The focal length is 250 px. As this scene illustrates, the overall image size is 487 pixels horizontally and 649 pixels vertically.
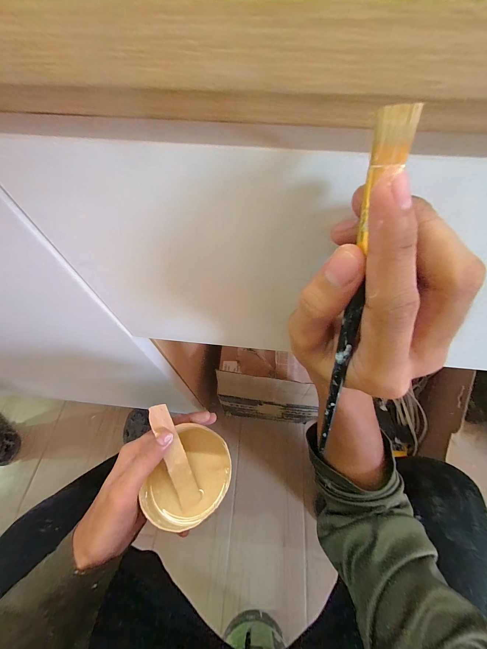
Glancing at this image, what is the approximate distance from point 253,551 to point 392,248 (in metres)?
0.83

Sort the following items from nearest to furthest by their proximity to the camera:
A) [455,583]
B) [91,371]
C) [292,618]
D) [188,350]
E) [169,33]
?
[169,33]
[455,583]
[188,350]
[292,618]
[91,371]

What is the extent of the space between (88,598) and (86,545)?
83 mm

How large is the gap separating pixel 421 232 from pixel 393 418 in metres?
0.75

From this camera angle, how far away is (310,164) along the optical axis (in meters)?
0.10

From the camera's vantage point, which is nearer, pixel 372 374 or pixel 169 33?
pixel 169 33

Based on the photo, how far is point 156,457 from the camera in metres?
0.22

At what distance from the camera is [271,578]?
0.61 meters

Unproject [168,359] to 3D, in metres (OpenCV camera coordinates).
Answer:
(-0.121, 0.057, 0.396)

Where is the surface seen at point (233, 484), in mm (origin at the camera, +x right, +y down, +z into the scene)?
(-28, 459, 705)

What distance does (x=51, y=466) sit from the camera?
74.3 centimetres

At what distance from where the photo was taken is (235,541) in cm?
64.4

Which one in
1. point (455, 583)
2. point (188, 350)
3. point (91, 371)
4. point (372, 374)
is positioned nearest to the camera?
point (372, 374)

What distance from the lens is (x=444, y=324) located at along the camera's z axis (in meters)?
0.10

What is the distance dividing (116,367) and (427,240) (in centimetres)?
113.9

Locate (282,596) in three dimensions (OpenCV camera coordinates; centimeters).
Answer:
(9.4, 66.0, 59.6)

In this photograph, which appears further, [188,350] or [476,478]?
[476,478]

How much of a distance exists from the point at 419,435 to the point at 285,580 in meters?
0.50

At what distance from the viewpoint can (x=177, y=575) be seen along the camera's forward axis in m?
0.60

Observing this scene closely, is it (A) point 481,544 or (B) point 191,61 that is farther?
(A) point 481,544

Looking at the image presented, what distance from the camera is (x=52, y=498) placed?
34.4cm

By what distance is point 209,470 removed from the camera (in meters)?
0.26

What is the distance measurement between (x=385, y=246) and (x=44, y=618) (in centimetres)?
34.9
